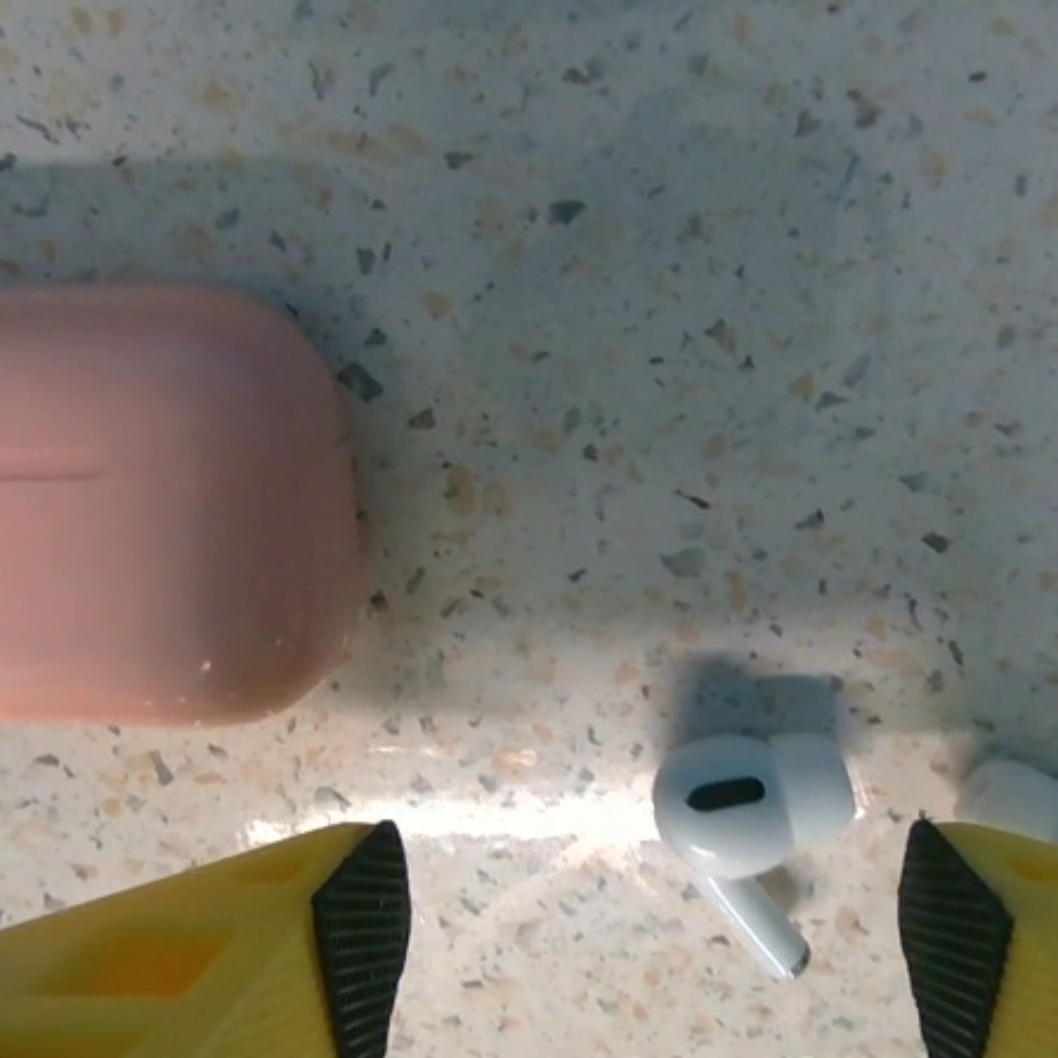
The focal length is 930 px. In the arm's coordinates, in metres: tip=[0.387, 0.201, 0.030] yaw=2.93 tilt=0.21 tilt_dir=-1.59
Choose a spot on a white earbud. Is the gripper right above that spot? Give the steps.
White earbud: at (742, 801)
Spot straight below the gripper: (654, 838)
Error right in the picture ≈ 0.009 m
Error up in the picture ≈ 0.005 m
Picture right, in the arm's axes = (cos(yaw), sin(yaw)) = (cos(2.93), sin(2.93)) = (-0.978, 0.210)
Picture up, in the arm's axes = (-sin(yaw), cos(yaw)) = (-0.210, -0.978)
Move = error right * picture right + error up * picture up = 0.009 * (-0.978, 0.210) + 0.005 * (-0.210, -0.978) = (-0.010, -0.003) m
Goal = tip + move = (0.387, 0.201) + (-0.010, -0.003) = (0.377, 0.198) m
Length of the move = sqrt((-0.010)^2 + (-0.003)^2) = 0.010 m
Lined up (within 0.02 m)? 0.010 < 0.02, so yes
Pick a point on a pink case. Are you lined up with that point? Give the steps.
Pink case: at (119, 511)
Spot straight below the gripper: (654, 838)
Error right in the picture ≈ -0.047 m
Error up in the picture ≈ 0.039 m
Picture right, in the arm's axes = (cos(yaw), sin(yaw)) = (cos(2.93), sin(2.93)) = (-0.978, 0.210)
Picture up, in the arm's axes = (-sin(yaw), cos(yaw)) = (-0.210, -0.978)
Move = error right * picture right + error up * picture up = -0.047 * (-0.978, 0.210) + 0.039 * (-0.210, -0.978) = (0.038, -0.048) m
Goal = tip + move = (0.387, 0.201) + (0.038, -0.048) = (0.425, 0.153) m
Length of the move = sqrt(0.038^2 + (-0.048)^2) = 0.061 m
Lined up (within 0.02 m)? 0.061 >= 0.02, so no
